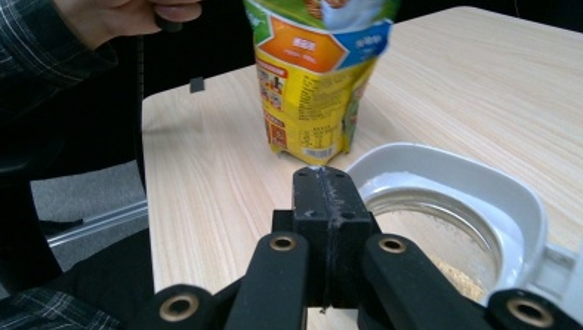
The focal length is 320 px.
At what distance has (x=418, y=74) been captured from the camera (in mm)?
421

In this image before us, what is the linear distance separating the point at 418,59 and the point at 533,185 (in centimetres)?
25.7

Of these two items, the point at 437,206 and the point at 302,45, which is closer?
the point at 437,206

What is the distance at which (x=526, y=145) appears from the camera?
11.51 inches

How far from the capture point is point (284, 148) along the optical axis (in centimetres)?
30.3

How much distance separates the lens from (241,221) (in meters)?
0.267

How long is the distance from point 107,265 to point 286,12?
325mm

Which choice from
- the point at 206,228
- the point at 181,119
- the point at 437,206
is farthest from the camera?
the point at 181,119

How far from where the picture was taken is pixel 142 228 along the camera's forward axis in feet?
3.848

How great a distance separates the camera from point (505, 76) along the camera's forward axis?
1.279 ft

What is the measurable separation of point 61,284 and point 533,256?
40.5cm

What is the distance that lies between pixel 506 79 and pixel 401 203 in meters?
0.321

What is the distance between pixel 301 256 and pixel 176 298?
25 mm

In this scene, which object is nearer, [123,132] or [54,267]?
[54,267]

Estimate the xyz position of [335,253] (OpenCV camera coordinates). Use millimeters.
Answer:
(10, 21, 77)

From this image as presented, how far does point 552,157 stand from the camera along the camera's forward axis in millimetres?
277

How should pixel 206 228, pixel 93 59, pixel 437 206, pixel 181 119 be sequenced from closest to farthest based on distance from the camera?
pixel 437 206
pixel 206 228
pixel 93 59
pixel 181 119

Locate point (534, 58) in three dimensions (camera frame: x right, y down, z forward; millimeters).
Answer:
(311, -136, 414)

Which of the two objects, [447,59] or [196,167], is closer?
[196,167]

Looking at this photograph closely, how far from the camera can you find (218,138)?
368 mm

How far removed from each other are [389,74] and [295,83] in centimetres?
23.8

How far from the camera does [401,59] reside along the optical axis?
18.12 inches

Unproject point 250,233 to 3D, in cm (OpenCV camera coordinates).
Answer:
(-3.3, 5.4, 25.6)
